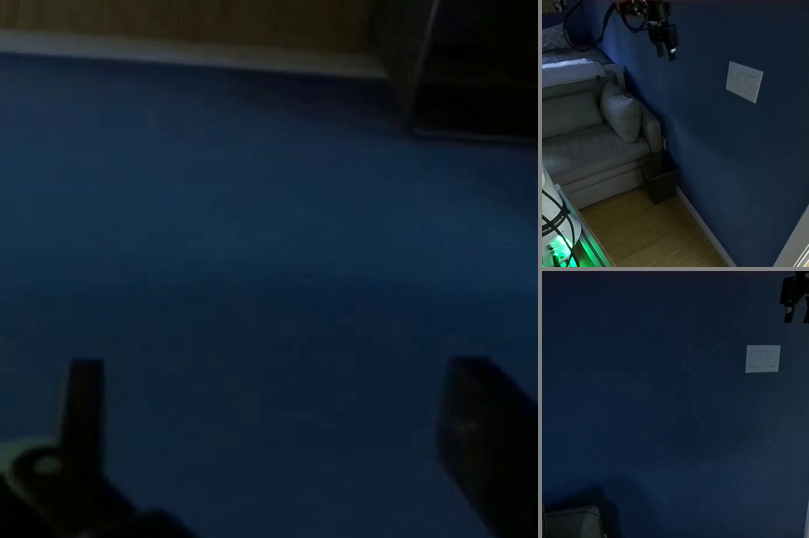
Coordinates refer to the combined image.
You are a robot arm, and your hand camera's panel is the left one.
- how far between the white baseboard at (89,46) and the spot at (228,10)
Round it.
- About 9 inches.
- Is the spot at (228,10) nearer the camera than the spot at (176,487), or is it the reverse?
- The spot at (176,487).
- Distance of the spot at (518,291) from the lens? Round it.
- About 31 inches.
- From the camera's point of view, is the white baseboard at (89,46) or the spot at (200,437) farther away?
- The white baseboard at (89,46).
- How far is the spot at (74,217) from where the picture was taken? Round it.
- About 32 inches.
- How far into the scene is the spot at (391,78), counting from the camera? Round it.
- About 48 inches.
